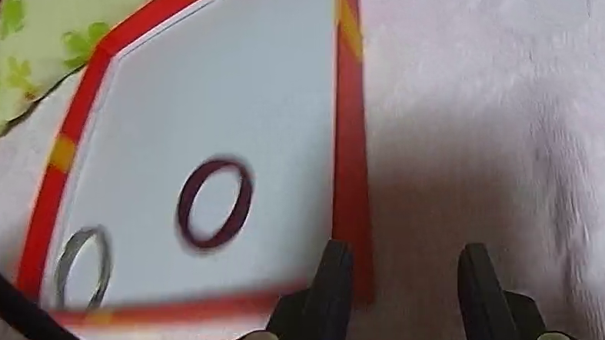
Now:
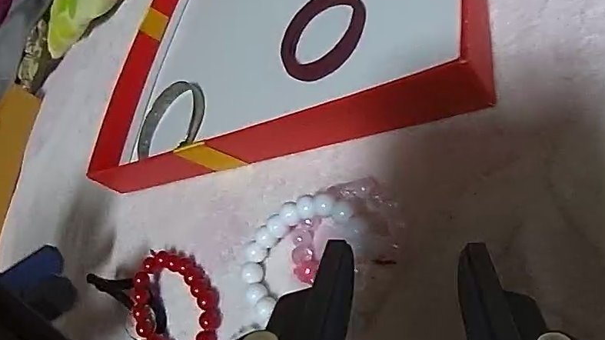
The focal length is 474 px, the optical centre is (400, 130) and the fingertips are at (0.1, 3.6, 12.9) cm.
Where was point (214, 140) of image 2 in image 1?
[120, 316]
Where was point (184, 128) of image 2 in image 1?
[95, 279]
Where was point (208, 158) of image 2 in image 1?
[117, 323]
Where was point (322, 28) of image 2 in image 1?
[213, 195]
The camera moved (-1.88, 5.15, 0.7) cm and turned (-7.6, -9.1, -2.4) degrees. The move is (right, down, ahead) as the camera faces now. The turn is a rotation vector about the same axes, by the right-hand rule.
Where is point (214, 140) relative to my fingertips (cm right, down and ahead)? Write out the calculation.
Same point in image 1: (120, 316)
Lens distortion: too large to triangulate
Depth by eye ≈ 20.2 cm
Right of the camera ≈ -8.4 cm
Down from the camera ≈ 0.4 cm
Offset = (right, down, depth) - fingertips = (-8.4, 0.4, 20.2) - (0.1, 3.6, 12.9) = (-8.5, -3.2, 7.3) cm
Would closing now pinch that exact spot? no
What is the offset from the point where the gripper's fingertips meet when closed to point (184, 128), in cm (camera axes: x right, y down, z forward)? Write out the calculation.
Same point in image 1: (95, 279)
Lens distortion: too large to triangulate
Depth by eye ≈ 26.8 cm
Right of the camera ≈ -13.2 cm
Down from the camera ≈ -0.1 cm
Offset = (right, down, depth) - fingertips = (-13.2, -0.1, 26.8) - (0.1, 3.6, 12.9) = (-13.3, -3.7, 13.9) cm
Would closing now pinch that exact spot? no
